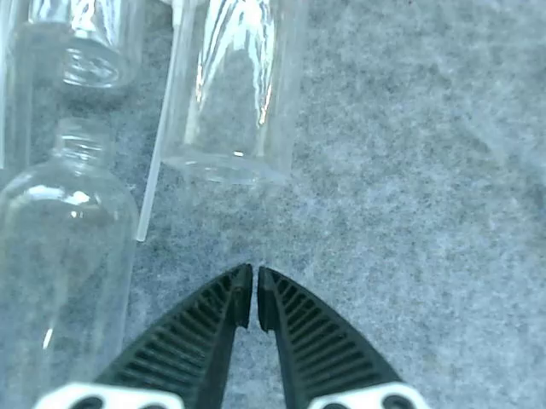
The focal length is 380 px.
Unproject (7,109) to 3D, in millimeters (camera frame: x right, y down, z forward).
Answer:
(-111, -39, 155)

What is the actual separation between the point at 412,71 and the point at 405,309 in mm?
87

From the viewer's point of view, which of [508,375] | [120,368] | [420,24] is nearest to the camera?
[120,368]

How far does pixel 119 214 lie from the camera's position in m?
0.145

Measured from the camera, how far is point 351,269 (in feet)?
0.447

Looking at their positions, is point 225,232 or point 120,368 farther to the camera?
point 225,232

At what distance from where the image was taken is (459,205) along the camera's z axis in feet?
0.449

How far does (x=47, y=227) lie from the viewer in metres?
0.146

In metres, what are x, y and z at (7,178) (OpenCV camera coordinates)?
(-0.108, -0.010, 0.150)

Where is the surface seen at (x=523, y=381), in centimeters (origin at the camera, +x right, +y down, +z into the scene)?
(7.9, 5.8, 12.7)

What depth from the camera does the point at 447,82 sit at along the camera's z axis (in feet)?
0.468

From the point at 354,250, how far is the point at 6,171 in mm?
138

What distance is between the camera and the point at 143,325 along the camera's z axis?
0.457 ft

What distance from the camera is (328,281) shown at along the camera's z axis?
0.136 metres

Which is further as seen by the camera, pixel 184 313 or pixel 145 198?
pixel 145 198

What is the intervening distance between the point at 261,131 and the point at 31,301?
0.346 ft

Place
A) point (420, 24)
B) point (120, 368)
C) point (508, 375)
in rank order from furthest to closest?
point (420, 24) → point (508, 375) → point (120, 368)

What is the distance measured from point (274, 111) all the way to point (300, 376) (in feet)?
0.313

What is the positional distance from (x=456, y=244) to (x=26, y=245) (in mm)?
158

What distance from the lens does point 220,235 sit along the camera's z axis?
14.1cm

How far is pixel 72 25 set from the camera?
0.129 metres

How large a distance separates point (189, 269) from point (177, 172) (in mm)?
37

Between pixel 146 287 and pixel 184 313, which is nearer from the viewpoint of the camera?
pixel 184 313
